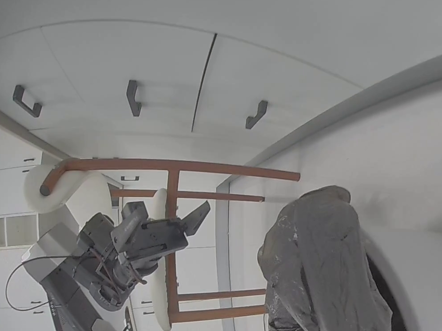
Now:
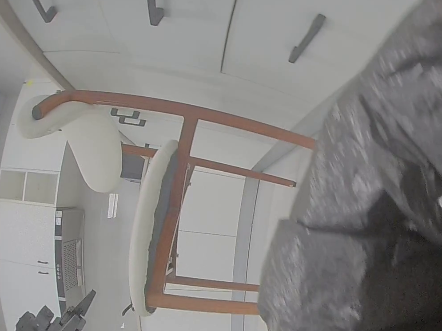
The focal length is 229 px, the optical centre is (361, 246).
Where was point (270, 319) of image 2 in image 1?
[267, 311]
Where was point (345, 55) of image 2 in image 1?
[287, 119]
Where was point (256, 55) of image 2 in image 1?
[219, 122]
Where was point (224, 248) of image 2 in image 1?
[206, 259]
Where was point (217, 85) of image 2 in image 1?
[189, 138]
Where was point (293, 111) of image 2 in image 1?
[254, 148]
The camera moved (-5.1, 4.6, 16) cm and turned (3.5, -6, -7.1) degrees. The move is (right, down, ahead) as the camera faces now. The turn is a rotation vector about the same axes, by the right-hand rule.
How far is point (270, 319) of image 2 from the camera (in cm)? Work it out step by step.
Match in image 1: (267, 311)
Lens distortion: too large to triangulate
Depth by eye ≈ 10.3 cm
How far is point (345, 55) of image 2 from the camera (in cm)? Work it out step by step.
Match in image 1: (287, 119)
Lens distortion: too large to triangulate
Depth by eye ≈ 29.3 cm
